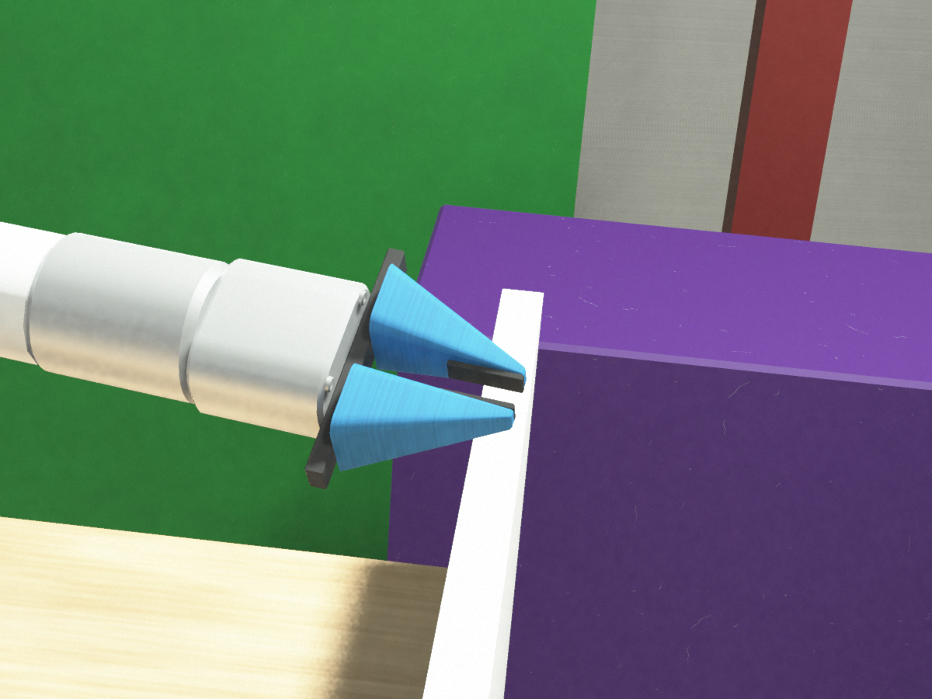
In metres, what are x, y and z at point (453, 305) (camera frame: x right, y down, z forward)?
(-0.009, -0.033, 1.177)

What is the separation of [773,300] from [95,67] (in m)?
0.694

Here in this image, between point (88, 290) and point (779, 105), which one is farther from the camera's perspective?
point (779, 105)

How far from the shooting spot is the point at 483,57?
1.460 m

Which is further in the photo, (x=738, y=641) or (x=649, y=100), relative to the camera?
(x=649, y=100)

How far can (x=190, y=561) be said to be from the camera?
0.816m

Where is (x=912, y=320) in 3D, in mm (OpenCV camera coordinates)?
(344, -22, 1210)

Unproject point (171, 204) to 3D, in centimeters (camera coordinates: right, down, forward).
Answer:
(-29.2, -14.3, 155.7)

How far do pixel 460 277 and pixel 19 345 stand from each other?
71.8 cm

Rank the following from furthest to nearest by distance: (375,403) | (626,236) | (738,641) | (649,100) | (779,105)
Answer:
(649,100) → (779,105) → (626,236) → (738,641) → (375,403)

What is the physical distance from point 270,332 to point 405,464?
0.687 metres

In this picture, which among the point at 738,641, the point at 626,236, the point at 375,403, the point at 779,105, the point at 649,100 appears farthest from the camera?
the point at 649,100

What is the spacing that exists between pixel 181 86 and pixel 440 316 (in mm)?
1053

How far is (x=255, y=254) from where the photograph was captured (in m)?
1.571

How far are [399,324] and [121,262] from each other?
0.094m

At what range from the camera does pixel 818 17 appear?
1.659 m

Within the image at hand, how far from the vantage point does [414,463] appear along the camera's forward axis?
3.877 feet

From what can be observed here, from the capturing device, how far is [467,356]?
1.662 feet

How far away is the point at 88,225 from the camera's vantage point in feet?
5.169

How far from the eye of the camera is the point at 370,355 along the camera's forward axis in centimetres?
51.7

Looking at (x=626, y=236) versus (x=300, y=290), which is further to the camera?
(x=626, y=236)

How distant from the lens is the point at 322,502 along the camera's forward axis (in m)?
1.691

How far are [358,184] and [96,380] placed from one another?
3.335 feet
